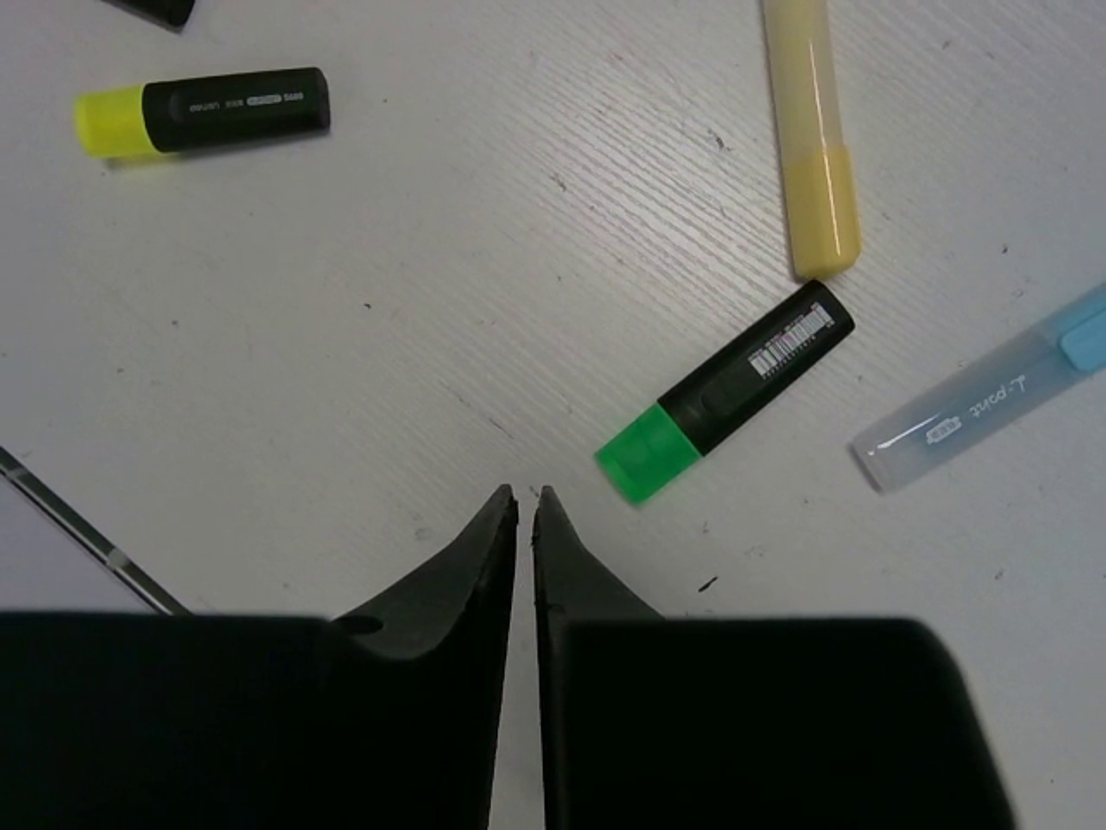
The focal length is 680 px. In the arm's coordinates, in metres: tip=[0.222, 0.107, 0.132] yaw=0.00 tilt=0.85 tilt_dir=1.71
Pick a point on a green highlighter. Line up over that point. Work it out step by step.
Green highlighter: pixel (726, 395)
Spot straight below the gripper: (584, 453)
Error right in the image ≈ 0.053 m
Error up in the image ≈ 0.023 m
Image right, in the arm's axes = (cos(yaw), sin(yaw)) = (cos(0.00), sin(0.00)) = (1.000, 0.000)
Image up, in the arm's axes = (-sin(yaw), cos(yaw)) = (0.000, 1.000)
Move = error right * image right + error up * image up = 0.053 * (1.000, 0.000) + 0.023 * (0.000, 1.000) = (0.053, 0.023) m
Target = tip + move = (0.222, 0.107) + (0.053, 0.023) = (0.275, 0.130) m
Distance to move = sqrt(0.053^2 + 0.023^2) = 0.058 m
Lined up before the move (within 0.02 m)? 0.058 >= 0.02, so no
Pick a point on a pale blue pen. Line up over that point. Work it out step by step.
Pale blue pen: pixel (985, 407)
Spot straight below the gripper: (584, 453)
Error right in the image ≈ 0.142 m
Error up in the image ≈ 0.020 m
Image right, in the arm's axes = (cos(yaw), sin(yaw)) = (cos(0.00), sin(0.00)) = (1.000, 0.000)
Image up, in the arm's axes = (-sin(yaw), cos(yaw)) = (0.000, 1.000)
Move = error right * image right + error up * image up = 0.142 * (1.000, 0.000) + 0.020 * (0.000, 1.000) = (0.142, 0.020) m
Target = tip + move = (0.222, 0.107) + (0.142, 0.020) = (0.364, 0.127) m
Distance to move = sqrt(0.142^2 + 0.020^2) = 0.143 m
Lined up before the move (within 0.02 m)? 0.143 >= 0.02, so no
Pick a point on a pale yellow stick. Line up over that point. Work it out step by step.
Pale yellow stick: pixel (813, 139)
Spot straight below the gripper: (584, 453)
Error right in the image ≈ 0.081 m
Error up in the image ≈ 0.113 m
Image right, in the arm's axes = (cos(yaw), sin(yaw)) = (cos(0.00), sin(0.00)) = (1.000, 0.000)
Image up, in the arm's axes = (-sin(yaw), cos(yaw)) = (0.000, 1.000)
Move = error right * image right + error up * image up = 0.081 * (1.000, 0.000) + 0.113 * (0.000, 1.000) = (0.081, 0.113) m
Target = tip + move = (0.222, 0.107) + (0.081, 0.113) = (0.303, 0.220) m
Distance to move = sqrt(0.081^2 + 0.113^2) = 0.139 m
Lined up before the move (within 0.02 m)? 0.139 >= 0.02, so no
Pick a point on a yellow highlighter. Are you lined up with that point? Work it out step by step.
Yellow highlighter: pixel (204, 113)
Spot straight below the gripper: (584, 453)
Error right in the image ≈ -0.153 m
Error up in the image ≈ 0.134 m
Image right, in the arm's axes = (cos(yaw), sin(yaw)) = (cos(0.00), sin(0.00)) = (1.000, 0.000)
Image up, in the arm's axes = (-sin(yaw), cos(yaw)) = (0.000, 1.000)
Move = error right * image right + error up * image up = -0.153 * (1.000, 0.000) + 0.134 * (0.000, 1.000) = (-0.153, 0.134) m
Target = tip + move = (0.222, 0.107) + (-0.153, 0.134) = (0.069, 0.241) m
Distance to move = sqrt((-0.153)^2 + 0.134^2) = 0.203 m
Lined up (within 0.02 m)? 0.203 >= 0.02, so no
